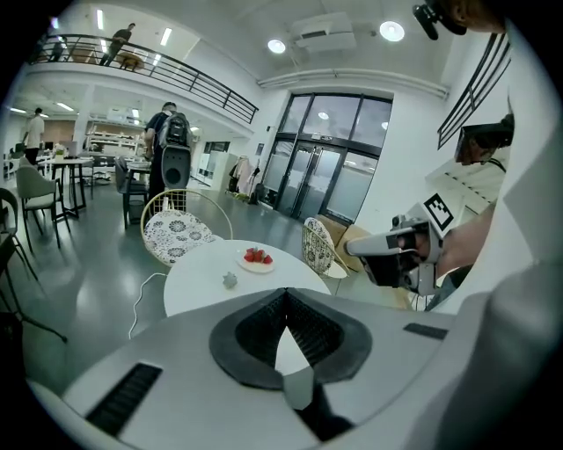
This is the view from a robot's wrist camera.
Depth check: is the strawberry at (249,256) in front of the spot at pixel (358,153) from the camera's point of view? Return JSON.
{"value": true}
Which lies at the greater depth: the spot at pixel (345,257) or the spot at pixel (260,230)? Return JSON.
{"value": "spot at pixel (260,230)"}
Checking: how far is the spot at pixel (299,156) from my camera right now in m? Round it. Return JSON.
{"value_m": 4.1}
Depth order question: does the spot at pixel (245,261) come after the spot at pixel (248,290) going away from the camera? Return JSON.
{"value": true}
